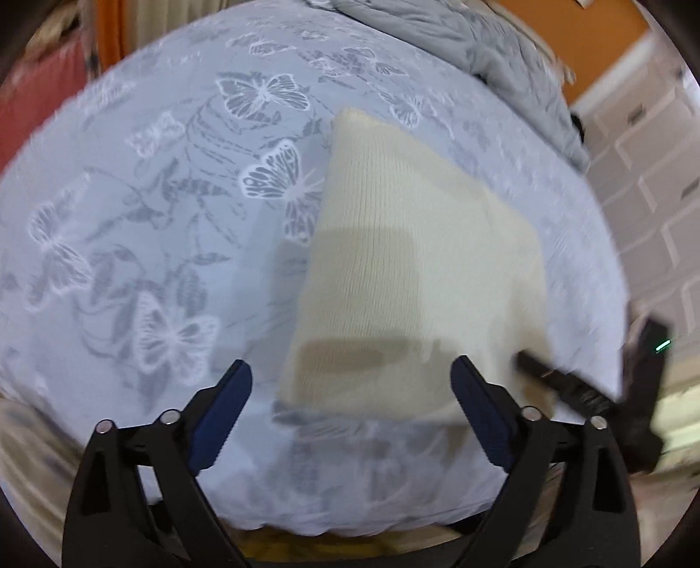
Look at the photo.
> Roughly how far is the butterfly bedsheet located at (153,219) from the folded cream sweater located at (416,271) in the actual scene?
0.209 metres.
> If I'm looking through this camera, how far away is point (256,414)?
0.161 metres.
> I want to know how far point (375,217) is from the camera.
0.165 metres.
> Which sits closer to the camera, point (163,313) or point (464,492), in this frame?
Point (163,313).
